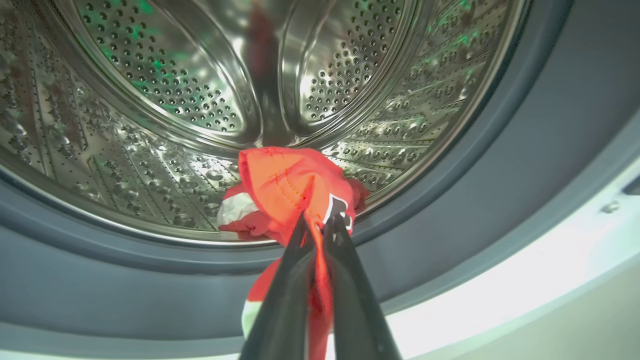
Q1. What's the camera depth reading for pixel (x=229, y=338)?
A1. ~0.173 meters

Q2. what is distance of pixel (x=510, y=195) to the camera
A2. ~0.117 meters

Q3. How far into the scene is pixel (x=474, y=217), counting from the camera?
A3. ~0.134 meters

